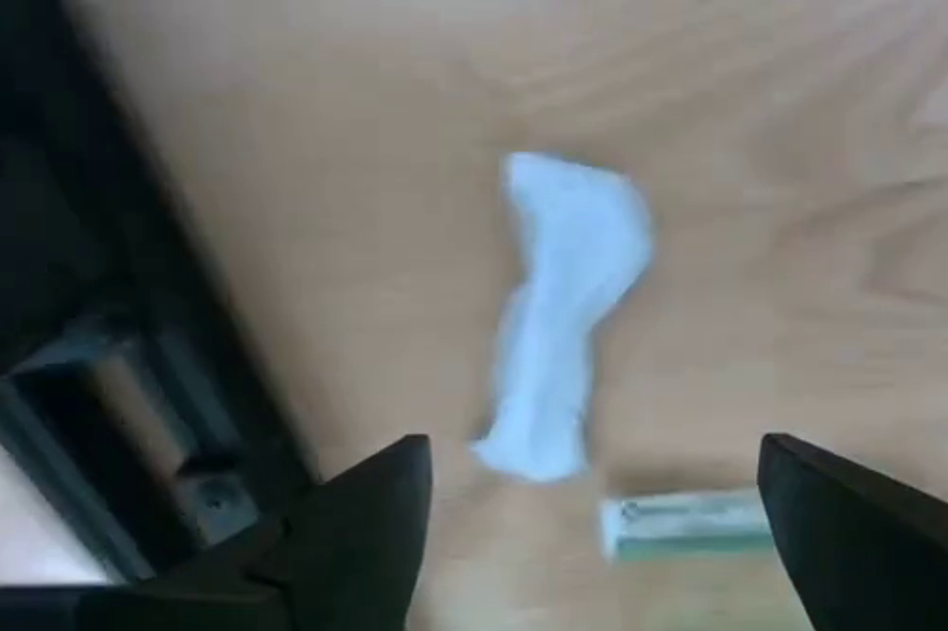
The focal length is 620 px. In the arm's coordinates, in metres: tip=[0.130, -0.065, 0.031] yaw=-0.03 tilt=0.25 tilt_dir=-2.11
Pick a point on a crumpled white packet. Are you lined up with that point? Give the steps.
Crumpled white packet: at (560, 311)
Where the gripper would land: (599, 348)
Offset right in the picture: about -0.009 m
Offset up in the picture: about 0.011 m
Picture right, in the arm's axes = (cos(yaw), sin(yaw)) = (cos(-0.03), sin(-0.03)) = (1.000, -0.030)
Picture up, in the arm's axes = (-sin(yaw), cos(yaw)) = (0.030, 1.000)
Move = offset right * picture right + offset up * picture up = -0.009 * (1.000, -0.030) + 0.011 * (0.030, 1.000) = (-0.009, 0.011) m
Target = tip + move = (0.130, -0.065) + (-0.009, 0.011) = (0.121, -0.054) m
Length of the move = sqrt((-0.009)^2 + 0.011^2) = 0.014 m
Lined up (within 0.02 m)? 0.014 < 0.02, so yes
